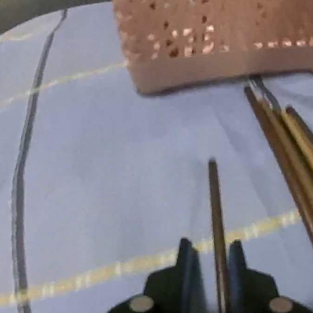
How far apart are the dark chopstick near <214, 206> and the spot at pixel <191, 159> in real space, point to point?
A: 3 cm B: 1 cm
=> A
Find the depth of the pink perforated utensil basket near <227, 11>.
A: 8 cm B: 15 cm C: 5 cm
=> B
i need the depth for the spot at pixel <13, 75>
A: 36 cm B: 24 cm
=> B
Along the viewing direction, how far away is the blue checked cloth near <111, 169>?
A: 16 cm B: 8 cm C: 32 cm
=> A
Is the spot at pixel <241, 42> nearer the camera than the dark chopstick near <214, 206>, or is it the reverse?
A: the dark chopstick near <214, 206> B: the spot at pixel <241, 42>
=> A
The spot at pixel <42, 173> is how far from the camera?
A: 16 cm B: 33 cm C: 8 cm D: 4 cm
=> A
